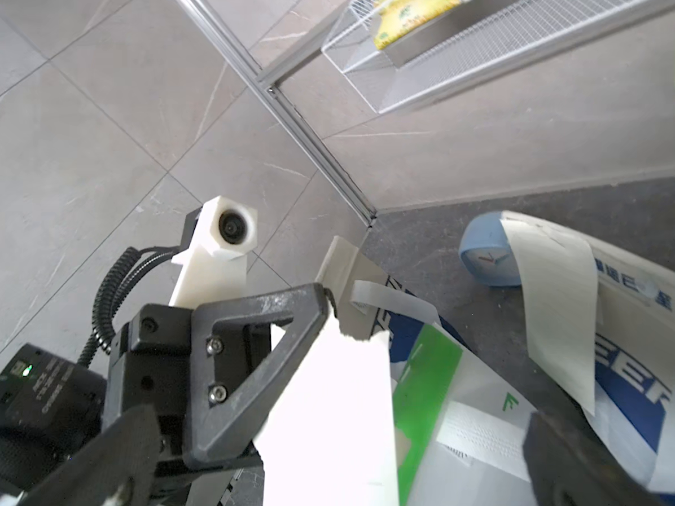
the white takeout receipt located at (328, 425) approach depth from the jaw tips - 2.7 cm
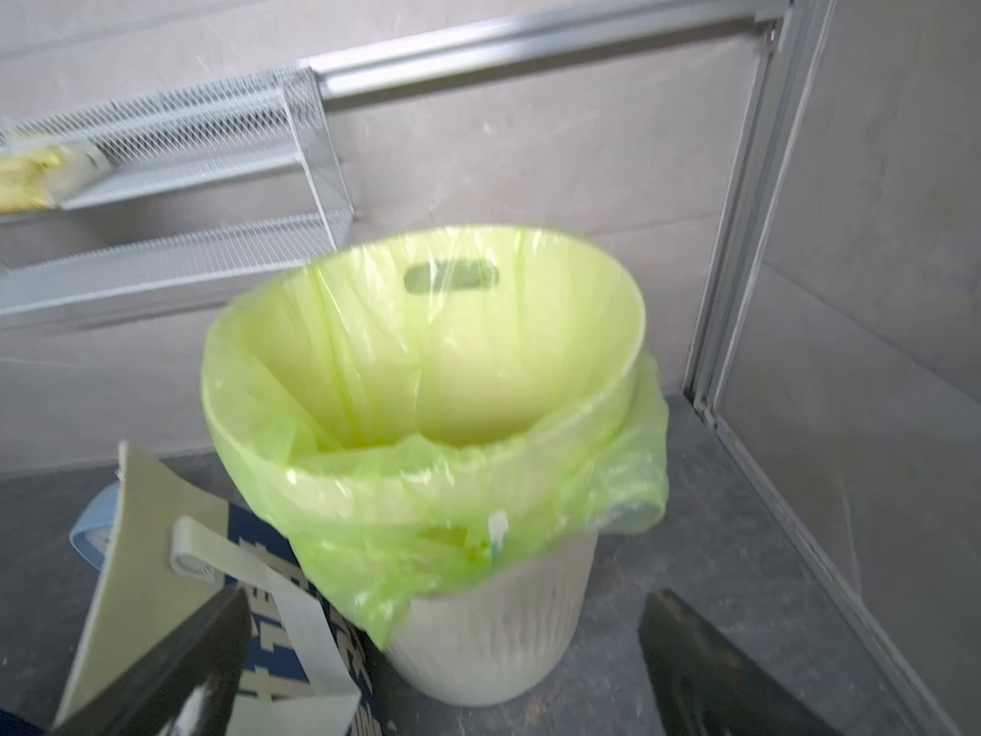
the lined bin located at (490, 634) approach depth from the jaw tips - 9.1 cm
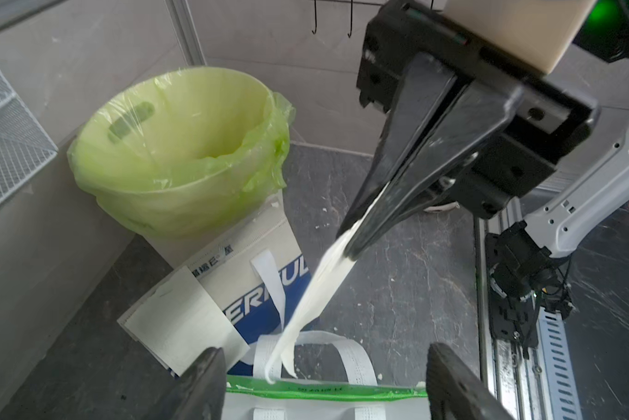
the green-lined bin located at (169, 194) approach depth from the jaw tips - 24.6 cm
